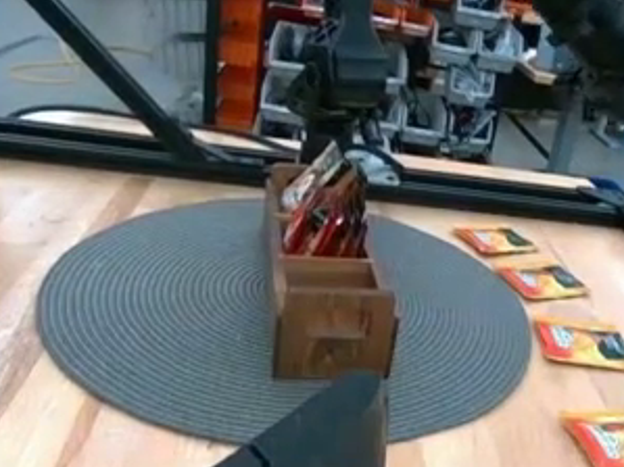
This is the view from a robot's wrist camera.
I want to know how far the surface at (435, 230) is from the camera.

69.1 cm

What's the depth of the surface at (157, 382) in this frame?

43.2 cm

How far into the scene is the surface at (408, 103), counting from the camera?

219.9 cm

